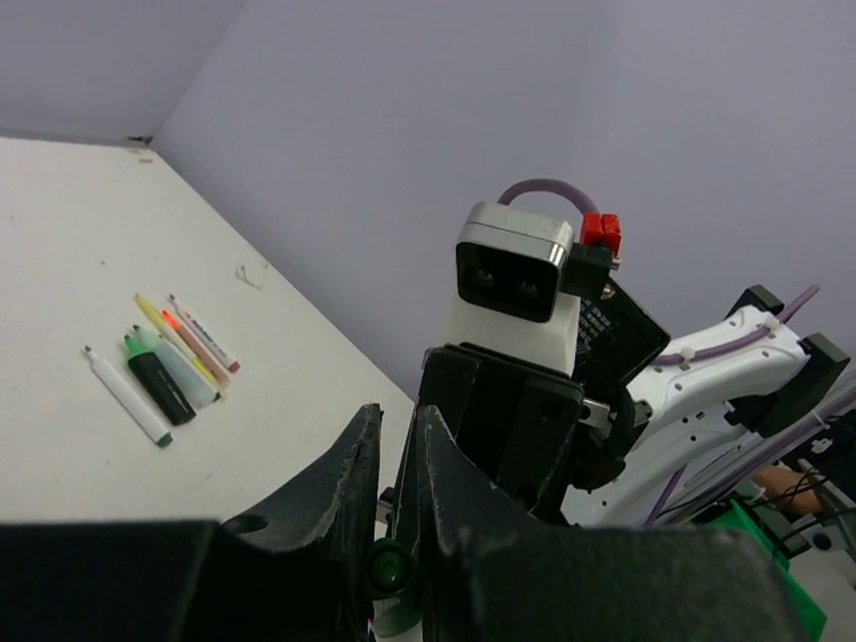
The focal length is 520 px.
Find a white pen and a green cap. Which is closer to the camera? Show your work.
White pen: pixel (182, 310), depth ≈ 57.2 cm
Green cap: pixel (135, 348), depth ≈ 47.5 cm
Compare the depths: 47.5 < 57.2
Answer: green cap
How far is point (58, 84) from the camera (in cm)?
62.4
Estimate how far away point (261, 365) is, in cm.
61.5
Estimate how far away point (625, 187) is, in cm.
75.2
